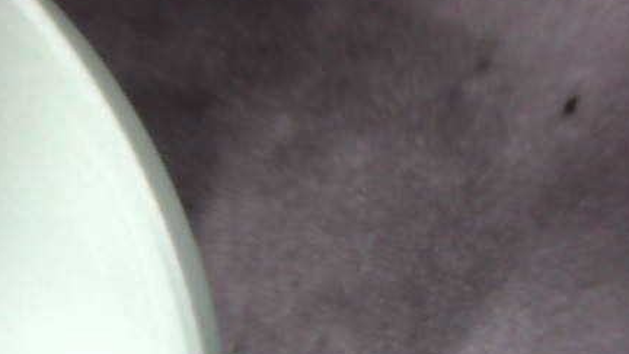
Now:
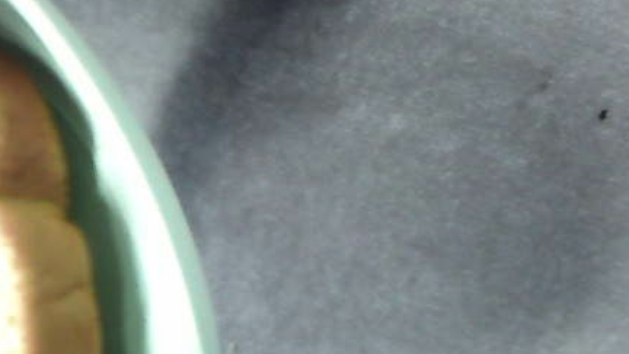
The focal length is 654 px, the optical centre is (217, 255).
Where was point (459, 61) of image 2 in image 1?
[365, 32]
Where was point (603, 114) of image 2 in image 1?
[571, 105]
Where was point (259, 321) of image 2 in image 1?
out of view
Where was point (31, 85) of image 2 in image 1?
out of view
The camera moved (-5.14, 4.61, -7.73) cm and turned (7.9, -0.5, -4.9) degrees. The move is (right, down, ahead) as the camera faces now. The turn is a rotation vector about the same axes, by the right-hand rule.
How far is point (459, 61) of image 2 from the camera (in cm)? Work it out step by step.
Same point in image 1: (365, 32)
Lens distortion: small
Without the rotation = (365, 32) rotated by (-7.9, 0.5, 4.9) degrees = (380, 141)
Parallax in y = 141 − 61 = 80 px
Pixels from centre = 141 − 255 = -114 px
Depth = (focal length × move down − pixels from centre × move ahead) ÷ parallax = (654 × 4.61 − (-114) × (-7.73)) ÷ 80 = (3014.94 − 881.22) ÷ 80 = 2133.72 ÷ 80 = 26.7 cm
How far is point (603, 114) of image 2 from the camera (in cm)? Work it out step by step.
Same point in image 1: (571, 105)
Lens distortion: small
Without the rotation = (571, 105) rotated by (-7.9, 0.5, 4.9) degrees = (579, 227)
Parallax in y = 227 − 114 = 113 px
Pixels from centre = 227 − 255 = -28 px
Depth = (focal length × move down − pixels from centre × move ahead) ÷ parallax = (654 × 4.61 − (-28) × (-7.73)) ÷ 113 = (3014.94 − 216.44) ÷ 113 = 2798.5 ÷ 113 = 24.8 cm
